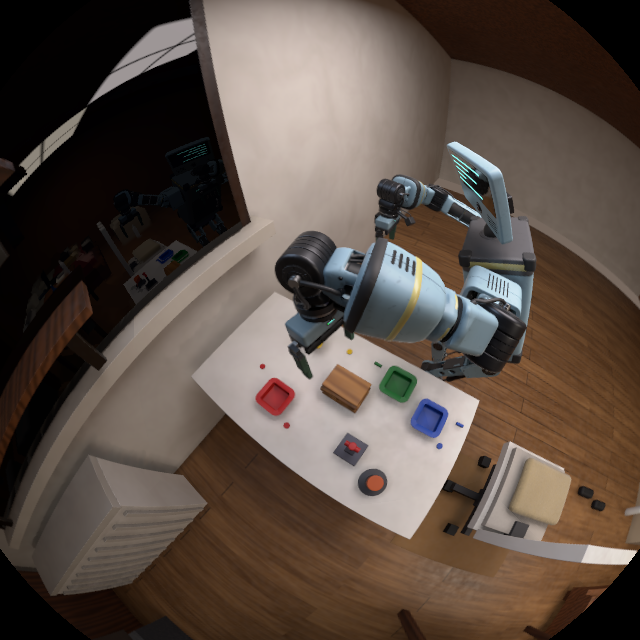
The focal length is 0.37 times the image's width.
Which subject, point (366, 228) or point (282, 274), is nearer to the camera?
point (282, 274)

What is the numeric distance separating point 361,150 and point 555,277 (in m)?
3.218

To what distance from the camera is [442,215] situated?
304.1 centimetres

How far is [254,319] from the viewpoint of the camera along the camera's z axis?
1.116 metres

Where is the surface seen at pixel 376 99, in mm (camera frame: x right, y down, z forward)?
(443, -1730, 1249)

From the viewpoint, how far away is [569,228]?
8.733 feet

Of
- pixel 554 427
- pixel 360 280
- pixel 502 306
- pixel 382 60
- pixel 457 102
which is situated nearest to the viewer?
pixel 360 280

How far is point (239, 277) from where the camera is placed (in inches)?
45.60

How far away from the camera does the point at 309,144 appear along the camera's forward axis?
1.061 metres

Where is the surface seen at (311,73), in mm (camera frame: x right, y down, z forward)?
(-44, -1282, 752)

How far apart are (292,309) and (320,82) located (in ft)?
4.235

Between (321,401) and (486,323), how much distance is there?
2.294 ft

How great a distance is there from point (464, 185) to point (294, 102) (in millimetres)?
898

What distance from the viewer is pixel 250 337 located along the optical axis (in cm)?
105.4

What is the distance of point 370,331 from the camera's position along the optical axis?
289mm

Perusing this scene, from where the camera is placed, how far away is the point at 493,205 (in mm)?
421

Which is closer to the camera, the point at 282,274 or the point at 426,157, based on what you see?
the point at 282,274

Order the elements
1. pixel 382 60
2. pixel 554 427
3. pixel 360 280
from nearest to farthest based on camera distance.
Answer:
pixel 360 280 → pixel 382 60 → pixel 554 427

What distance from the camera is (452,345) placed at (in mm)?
273

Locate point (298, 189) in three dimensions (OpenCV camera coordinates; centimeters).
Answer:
(-12.1, -73.3, 119.1)

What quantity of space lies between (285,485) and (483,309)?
1520 mm

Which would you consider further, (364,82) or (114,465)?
(364,82)

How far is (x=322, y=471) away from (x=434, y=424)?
43.9 centimetres
